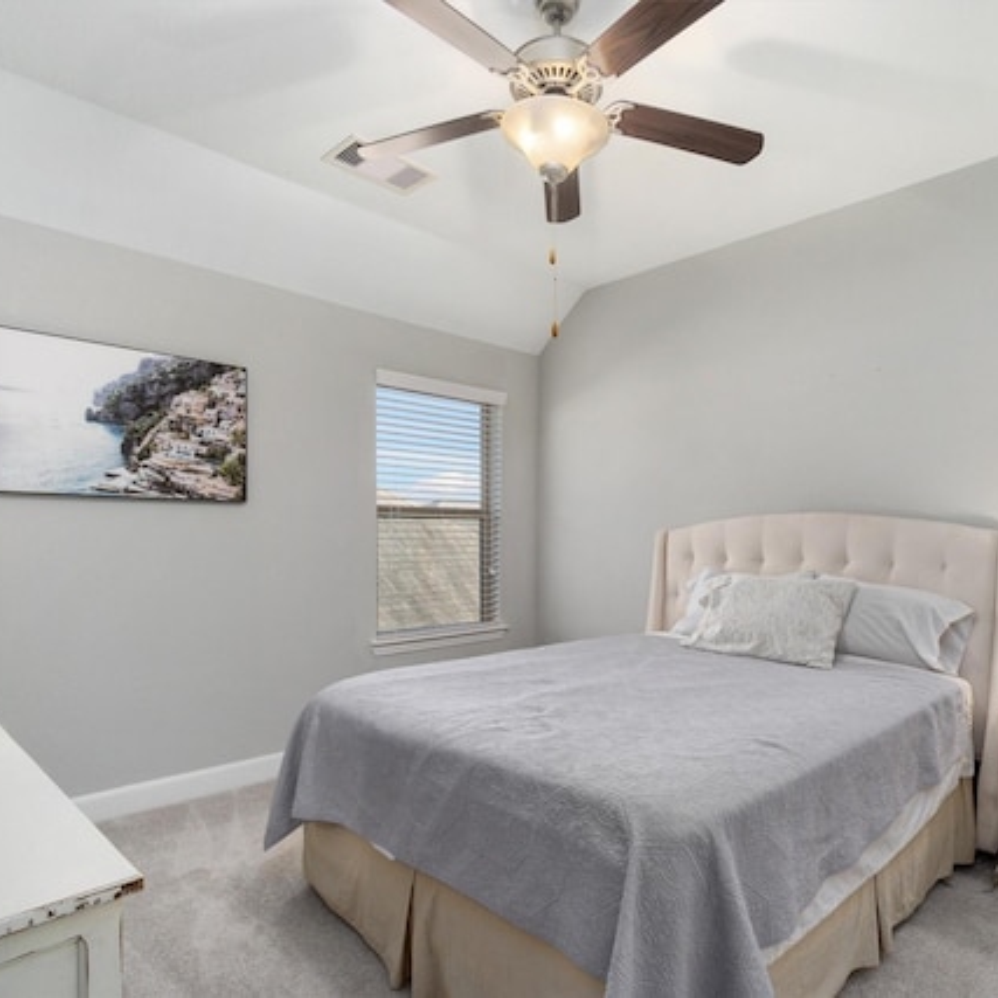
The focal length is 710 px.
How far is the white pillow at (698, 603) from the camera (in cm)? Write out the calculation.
Edge pixels: (714, 569), (673, 637)
Physical size: about 37.9 cm
Size in pixels = sqrt((714 - 673)^2 + (637 - 569)^2) = 79 px
Distance from the camera = focal length * physical size / size in pixels = 710 * 37.9 / 79 = 340.6 cm
